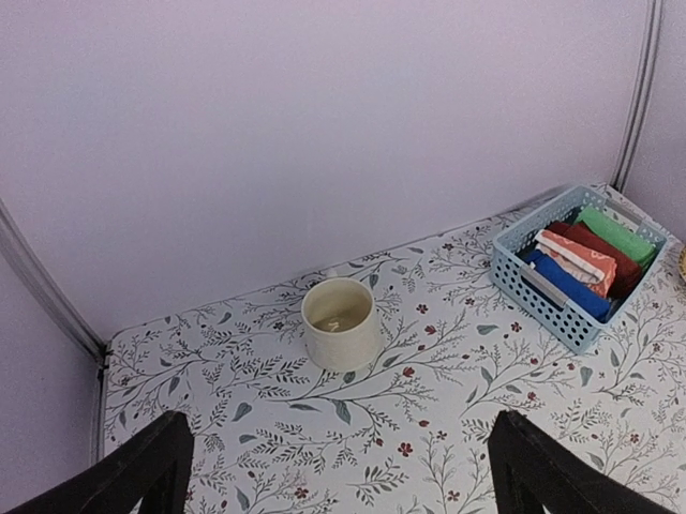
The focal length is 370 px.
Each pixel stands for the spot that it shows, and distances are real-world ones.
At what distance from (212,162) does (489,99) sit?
419mm

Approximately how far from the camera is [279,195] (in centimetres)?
50.1

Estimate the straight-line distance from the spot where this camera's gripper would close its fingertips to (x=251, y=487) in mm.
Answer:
354

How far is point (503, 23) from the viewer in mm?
427

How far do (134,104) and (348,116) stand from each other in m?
0.272

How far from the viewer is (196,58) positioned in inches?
13.92

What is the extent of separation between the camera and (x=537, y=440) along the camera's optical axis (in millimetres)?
72

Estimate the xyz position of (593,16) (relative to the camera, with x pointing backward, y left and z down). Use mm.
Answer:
(-445, -449, -418)

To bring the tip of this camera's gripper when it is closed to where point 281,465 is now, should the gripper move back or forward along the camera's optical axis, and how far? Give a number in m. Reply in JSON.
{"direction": "forward", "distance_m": 0.279}

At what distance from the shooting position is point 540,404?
38.3 cm

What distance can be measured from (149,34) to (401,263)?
19.48 inches

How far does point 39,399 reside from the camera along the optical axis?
0.354 m

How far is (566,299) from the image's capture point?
394 mm

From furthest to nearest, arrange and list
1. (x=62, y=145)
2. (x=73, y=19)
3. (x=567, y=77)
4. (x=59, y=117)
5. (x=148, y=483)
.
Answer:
(x=567, y=77)
(x=62, y=145)
(x=59, y=117)
(x=73, y=19)
(x=148, y=483)

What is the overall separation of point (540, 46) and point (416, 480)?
643 mm

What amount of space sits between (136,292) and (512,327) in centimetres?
57.2

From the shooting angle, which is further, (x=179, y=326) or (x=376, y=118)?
(x=179, y=326)

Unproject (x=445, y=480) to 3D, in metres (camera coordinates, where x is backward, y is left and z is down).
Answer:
(-0.337, -0.116, 0.251)

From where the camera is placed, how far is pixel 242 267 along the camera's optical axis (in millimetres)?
556

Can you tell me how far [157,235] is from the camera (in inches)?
18.59

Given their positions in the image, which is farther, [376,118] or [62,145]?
[376,118]

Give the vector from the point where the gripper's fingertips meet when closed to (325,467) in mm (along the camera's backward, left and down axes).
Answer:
(-273, 17, 193)

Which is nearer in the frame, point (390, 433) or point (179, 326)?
point (390, 433)

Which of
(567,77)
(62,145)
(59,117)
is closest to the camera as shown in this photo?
(59,117)

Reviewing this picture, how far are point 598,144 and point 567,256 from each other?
37.7cm

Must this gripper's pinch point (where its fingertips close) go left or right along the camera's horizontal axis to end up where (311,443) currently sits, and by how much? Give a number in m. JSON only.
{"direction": "left", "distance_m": 0.034}

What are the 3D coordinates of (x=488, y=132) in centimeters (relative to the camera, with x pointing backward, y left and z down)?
(-54.2, -24.2, -19.6)
